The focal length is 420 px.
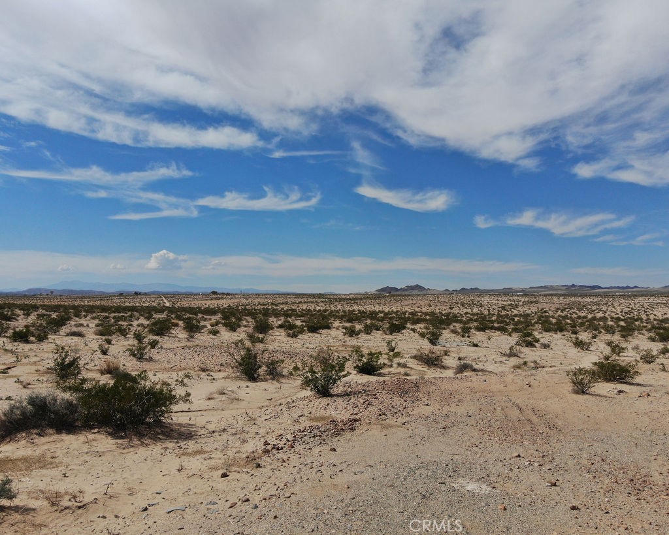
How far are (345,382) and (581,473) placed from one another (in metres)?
7.66

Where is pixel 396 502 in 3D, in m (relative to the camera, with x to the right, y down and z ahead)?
(0.81, 3.07, 5.53)

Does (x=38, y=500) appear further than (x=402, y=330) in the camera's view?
No

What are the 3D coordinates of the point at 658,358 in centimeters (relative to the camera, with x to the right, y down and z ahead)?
(1449, 407, 1897)

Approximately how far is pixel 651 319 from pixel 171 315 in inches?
1877

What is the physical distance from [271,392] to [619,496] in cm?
927

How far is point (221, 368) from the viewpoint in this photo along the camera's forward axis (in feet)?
53.0

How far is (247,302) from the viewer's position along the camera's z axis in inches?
3140

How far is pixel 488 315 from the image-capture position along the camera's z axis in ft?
157

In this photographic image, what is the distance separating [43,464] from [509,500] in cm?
725

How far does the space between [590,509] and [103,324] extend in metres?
33.3

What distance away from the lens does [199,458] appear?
7473 millimetres

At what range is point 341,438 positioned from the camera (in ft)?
26.5

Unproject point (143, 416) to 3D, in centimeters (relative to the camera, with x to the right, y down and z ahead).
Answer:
(-396, 308, 877)

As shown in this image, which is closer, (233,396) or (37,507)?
(37,507)

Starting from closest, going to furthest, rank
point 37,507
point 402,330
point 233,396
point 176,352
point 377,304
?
point 37,507 < point 233,396 < point 176,352 < point 402,330 < point 377,304

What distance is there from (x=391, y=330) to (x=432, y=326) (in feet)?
16.6

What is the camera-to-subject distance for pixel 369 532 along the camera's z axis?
15.9 ft

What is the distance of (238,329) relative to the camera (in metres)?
31.2

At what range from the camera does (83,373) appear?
14.5 m

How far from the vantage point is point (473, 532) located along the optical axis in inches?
191

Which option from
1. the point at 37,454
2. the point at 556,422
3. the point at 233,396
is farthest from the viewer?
the point at 233,396

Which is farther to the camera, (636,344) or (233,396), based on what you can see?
(636,344)
